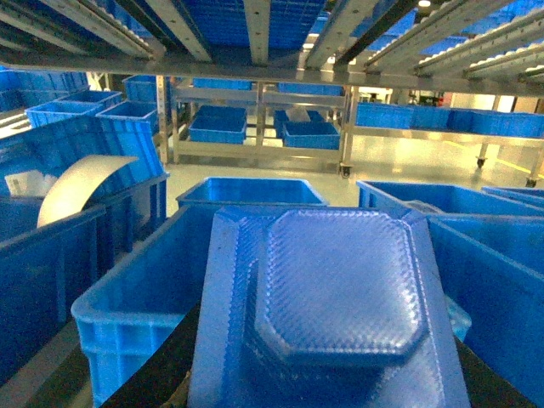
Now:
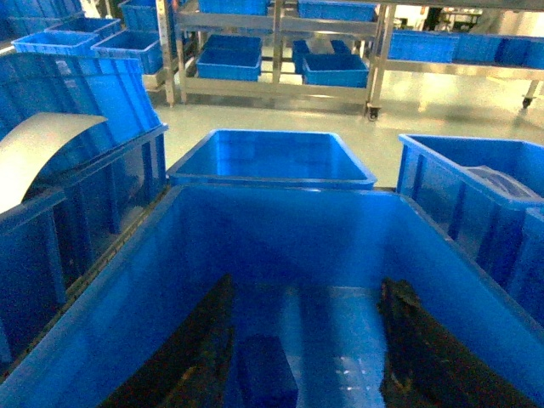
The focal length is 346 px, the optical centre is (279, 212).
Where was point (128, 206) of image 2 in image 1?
[137, 235]
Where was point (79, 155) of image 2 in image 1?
[111, 187]
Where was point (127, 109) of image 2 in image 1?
[142, 158]
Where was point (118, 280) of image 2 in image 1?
[158, 243]
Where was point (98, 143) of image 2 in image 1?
[123, 180]
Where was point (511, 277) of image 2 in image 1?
hidden
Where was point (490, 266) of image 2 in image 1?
hidden
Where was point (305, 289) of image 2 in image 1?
hidden
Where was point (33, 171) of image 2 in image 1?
[90, 190]
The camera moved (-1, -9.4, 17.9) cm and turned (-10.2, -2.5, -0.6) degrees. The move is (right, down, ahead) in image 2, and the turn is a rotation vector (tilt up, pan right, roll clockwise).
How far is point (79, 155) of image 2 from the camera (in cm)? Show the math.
Match in image 1: (111, 187)
Lens distortion: small
With the camera's turn undone = (111, 187) rotated by (10.2, 2.5, 0.6) degrees = (125, 123)
Shift in x = 125 - 79 = 46 px
Pixels from centre = 125 - 279 = -154 px
Depth = (focal length * move right - pixels from centre * move ahead) / shift = (346 * (-1) - (-154) * 17.9) / 46 = (-346 - (-2756.6)) / 46 = 2410.6 / 46 = 52.4 cm
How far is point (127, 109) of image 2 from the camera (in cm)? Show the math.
Match in image 1: (142, 158)
Lens distortion: small
With the camera's turn undone = (142, 158) rotated by (10.2, 2.5, 0.6) degrees = (154, 92)
Shift in x = 154 - 127 = 27 px
Pixels from centre = 154 - 279 = -125 px
Depth = (focal length * move right - pixels from centre * move ahead) / shift = (346 * (-1) - (-125) * 17.9) / 27 = (-346 - (-2237.5)) / 27 = 1891.5 / 27 = 70.1 cm
